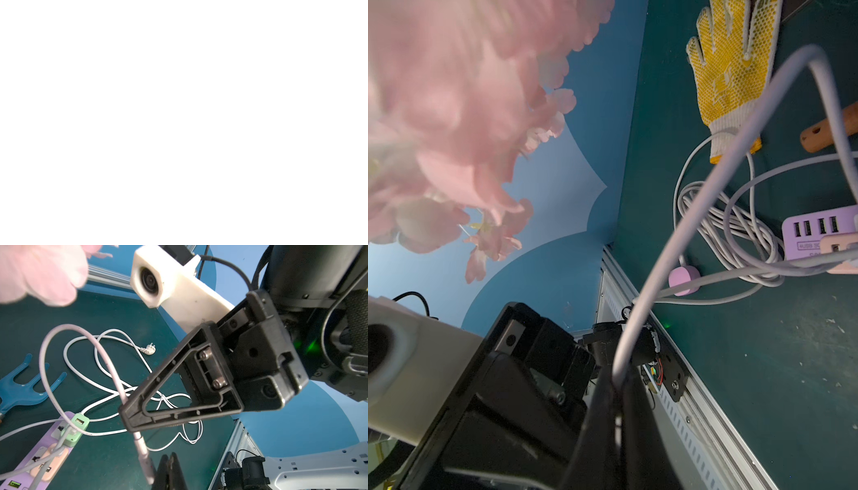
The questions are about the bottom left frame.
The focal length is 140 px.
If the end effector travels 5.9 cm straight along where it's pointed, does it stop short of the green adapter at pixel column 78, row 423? Yep
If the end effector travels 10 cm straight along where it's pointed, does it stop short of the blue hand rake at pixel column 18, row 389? Yep
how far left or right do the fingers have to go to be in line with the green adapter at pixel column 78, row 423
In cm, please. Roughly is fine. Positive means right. -15
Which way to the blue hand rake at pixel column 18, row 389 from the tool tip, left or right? left
